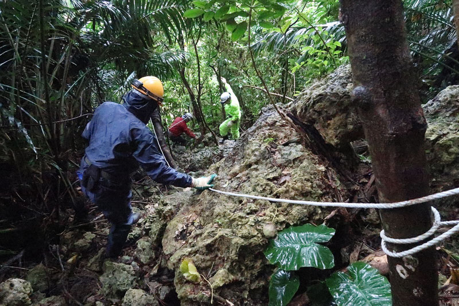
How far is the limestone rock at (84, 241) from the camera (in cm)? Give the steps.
Endpoints: (76, 251), (94, 234)
Actual span ≈ 29.8 cm
Apparent span = √((94 - 76)² + (251 - 234)²) = 25 px
Focal length ≈ 250 px
Depth = focal length × actual span / apparent span = 250 × 29.8 / 25 = 298.0 cm
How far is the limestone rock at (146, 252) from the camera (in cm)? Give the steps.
Endpoints: (145, 236), (145, 265)
Actual span ≈ 29.6 cm
Apparent span = 265 - 236 = 29 px
Depth = focal length × actual span / apparent span = 250 × 29.6 / 29 = 255.2 cm
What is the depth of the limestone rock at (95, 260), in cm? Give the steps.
Endpoints: (102, 248), (94, 271)
Actual span ≈ 27.3 cm
Apparent span = √((102 - 94)² + (271 - 248)²) = 24 px
Depth = focal length × actual span / apparent span = 250 × 27.3 / 24 = 284.4 cm
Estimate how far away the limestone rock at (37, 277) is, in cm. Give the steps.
Endpoints: (40, 263), (40, 291)
Actual span ≈ 28.4 cm
Apparent span = 291 - 263 = 28 px
Depth = focal length × actual span / apparent span = 250 × 28.4 / 28 = 253.6 cm
